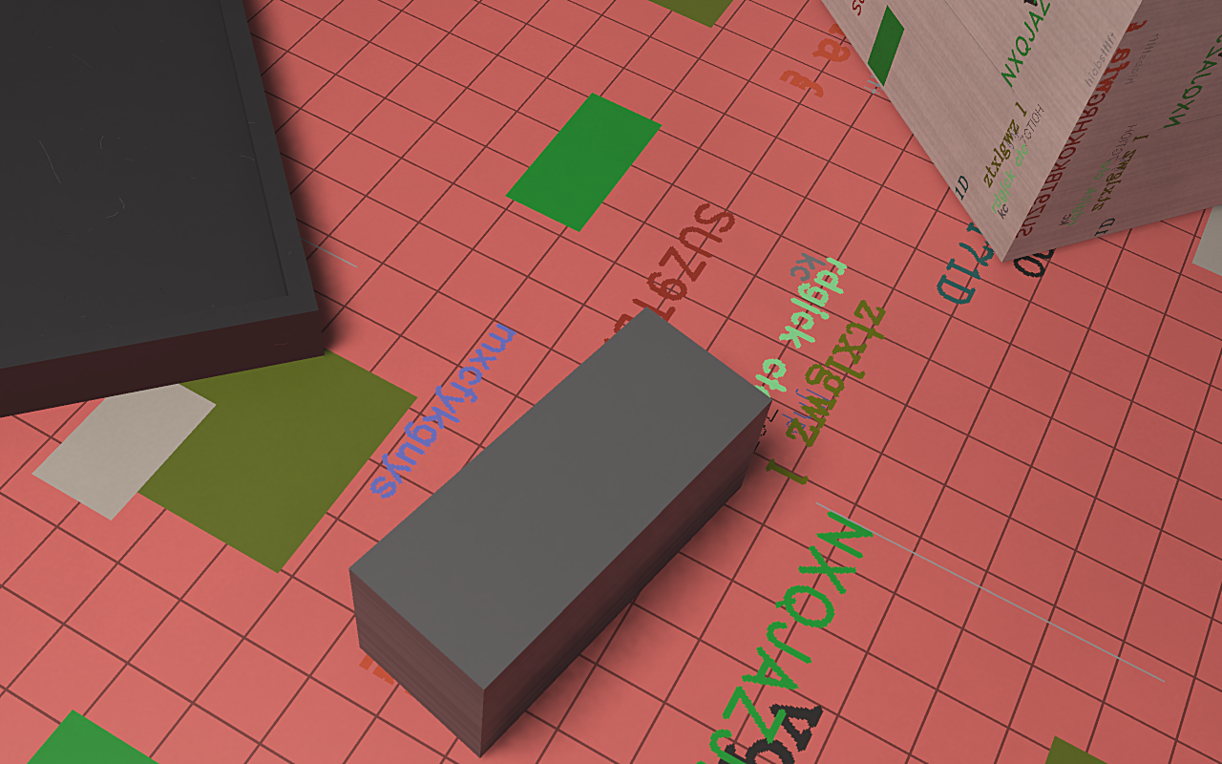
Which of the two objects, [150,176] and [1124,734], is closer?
[1124,734]

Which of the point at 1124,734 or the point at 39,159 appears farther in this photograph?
the point at 39,159

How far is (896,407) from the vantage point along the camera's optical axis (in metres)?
0.233

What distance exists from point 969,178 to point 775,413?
6.7 centimetres

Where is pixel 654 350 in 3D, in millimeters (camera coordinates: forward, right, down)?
(202, 7, -5)

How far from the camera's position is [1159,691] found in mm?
207

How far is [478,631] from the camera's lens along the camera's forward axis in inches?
6.81

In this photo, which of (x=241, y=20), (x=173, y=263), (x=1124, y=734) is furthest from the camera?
(x=241, y=20)

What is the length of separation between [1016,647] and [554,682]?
0.241 feet

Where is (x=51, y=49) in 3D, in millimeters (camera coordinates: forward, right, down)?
(257, -109, -65)

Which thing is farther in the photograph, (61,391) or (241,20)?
(241,20)

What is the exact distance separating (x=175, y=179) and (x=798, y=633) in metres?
0.138

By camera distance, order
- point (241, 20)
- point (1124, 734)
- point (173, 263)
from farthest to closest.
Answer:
point (241, 20)
point (173, 263)
point (1124, 734)

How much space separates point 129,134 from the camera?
0.247 meters

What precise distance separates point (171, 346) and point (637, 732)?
3.77 inches

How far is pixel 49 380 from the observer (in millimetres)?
210

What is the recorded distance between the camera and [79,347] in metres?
0.208

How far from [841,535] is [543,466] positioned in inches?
2.25

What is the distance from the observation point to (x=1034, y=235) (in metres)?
0.250

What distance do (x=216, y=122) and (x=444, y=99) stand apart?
1.75 inches

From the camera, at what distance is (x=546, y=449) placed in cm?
19.0

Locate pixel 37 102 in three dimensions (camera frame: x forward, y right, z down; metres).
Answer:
(0.249, -0.108, -0.053)

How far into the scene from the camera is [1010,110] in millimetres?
239
